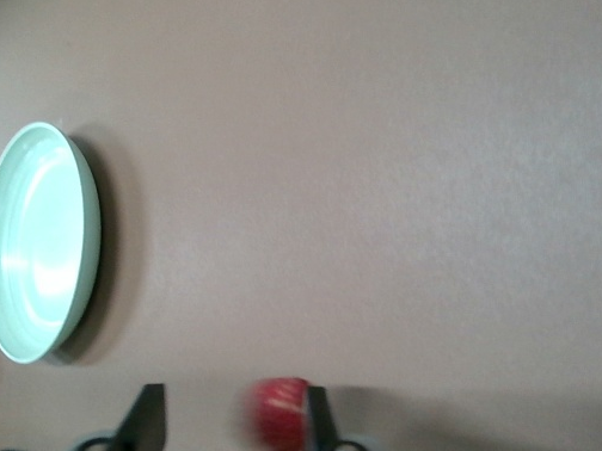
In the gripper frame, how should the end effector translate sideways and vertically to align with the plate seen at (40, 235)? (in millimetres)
Left 196 millimetres, up 36 millimetres

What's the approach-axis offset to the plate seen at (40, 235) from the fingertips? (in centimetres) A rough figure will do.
Around 27 centimetres

